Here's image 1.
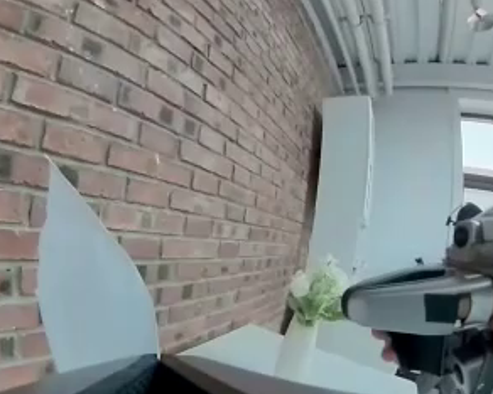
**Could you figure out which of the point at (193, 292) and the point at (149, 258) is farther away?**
The point at (193, 292)

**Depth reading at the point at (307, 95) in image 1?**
Around 150.1 cm

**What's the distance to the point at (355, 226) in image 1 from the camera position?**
Around 136.2 cm

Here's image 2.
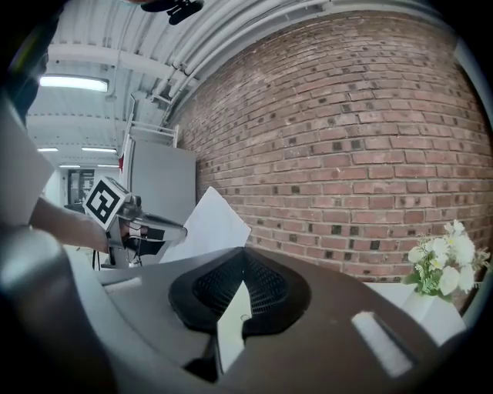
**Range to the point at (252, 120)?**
Around 65.4 cm

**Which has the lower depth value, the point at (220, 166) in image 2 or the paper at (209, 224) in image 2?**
The paper at (209, 224) in image 2

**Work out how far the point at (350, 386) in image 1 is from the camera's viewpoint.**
Around 60.3 cm

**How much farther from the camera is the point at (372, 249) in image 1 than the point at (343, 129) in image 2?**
182.6 cm

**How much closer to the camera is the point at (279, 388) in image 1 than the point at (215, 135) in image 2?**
81.5 cm

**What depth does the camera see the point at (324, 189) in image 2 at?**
Around 44.4 cm

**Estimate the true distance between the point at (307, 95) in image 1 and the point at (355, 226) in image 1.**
Around 76.7 cm

